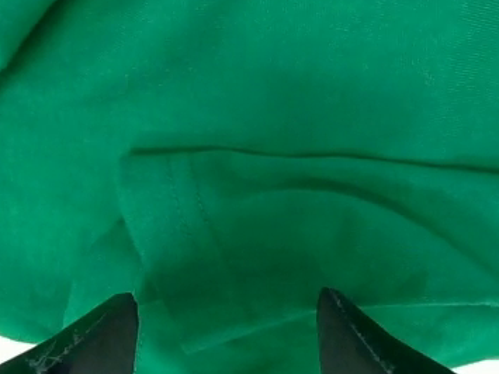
[request] Give the distance from the end effector fingertips to the green cloth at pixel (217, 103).
[reply] 0.052 meters
